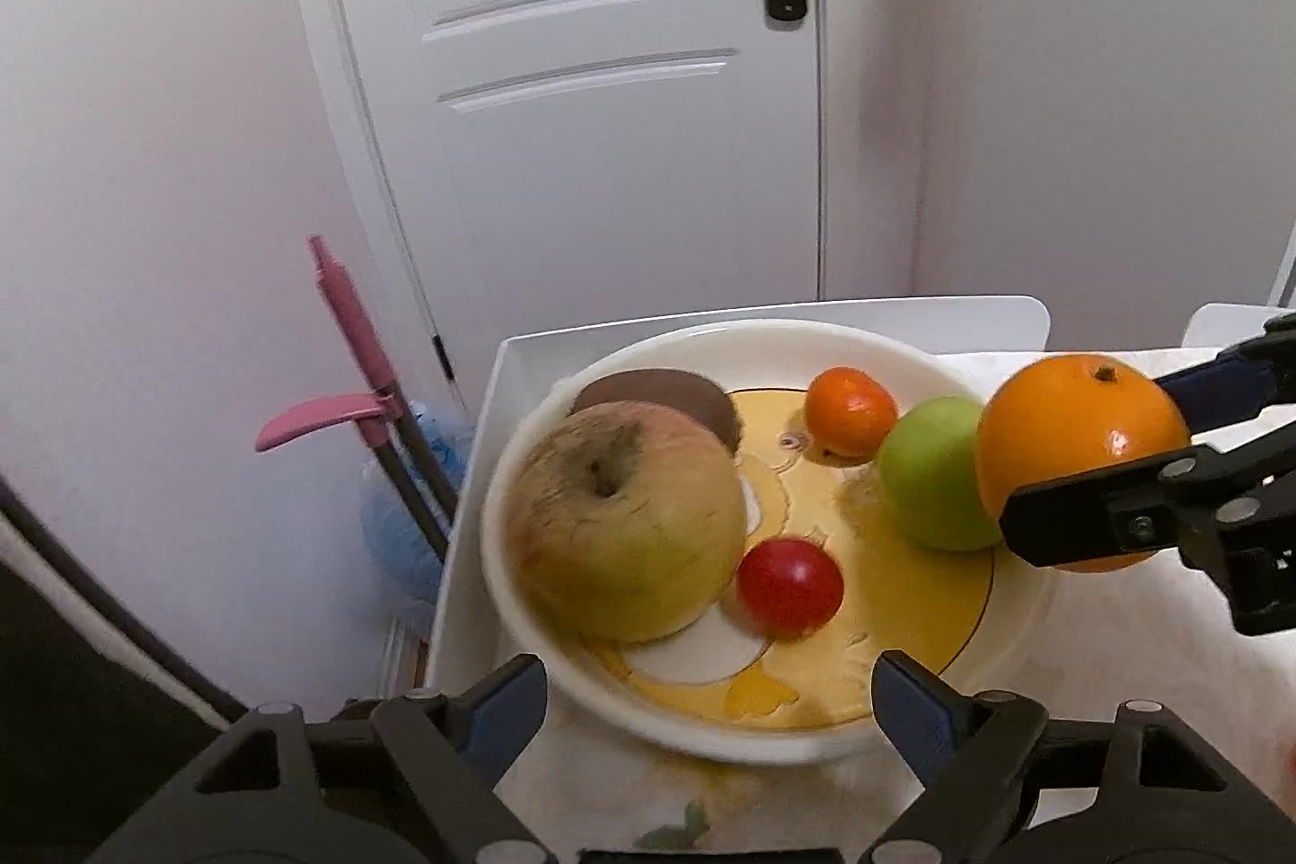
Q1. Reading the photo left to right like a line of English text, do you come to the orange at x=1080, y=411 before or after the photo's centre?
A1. after

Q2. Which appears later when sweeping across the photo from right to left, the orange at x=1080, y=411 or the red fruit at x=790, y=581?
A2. the red fruit

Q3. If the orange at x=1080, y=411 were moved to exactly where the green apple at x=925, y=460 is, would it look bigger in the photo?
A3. no

